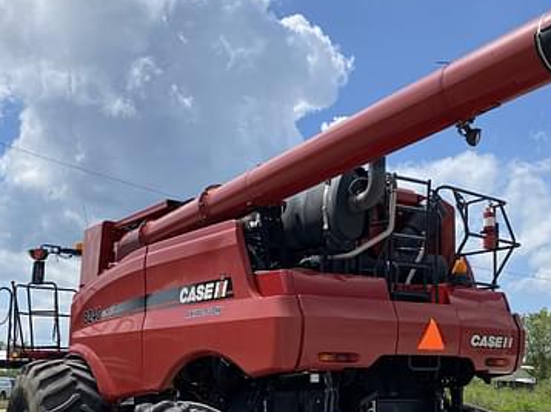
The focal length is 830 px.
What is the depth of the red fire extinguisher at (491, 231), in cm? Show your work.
Endpoints: (490, 205), (490, 251)
Physical size ≈ 38.6 cm
Apparent size = 251 - 205 = 46 px
Depth = focal length × physical size / apparent size = 830 × 38.6 / 46 = 696.5 cm
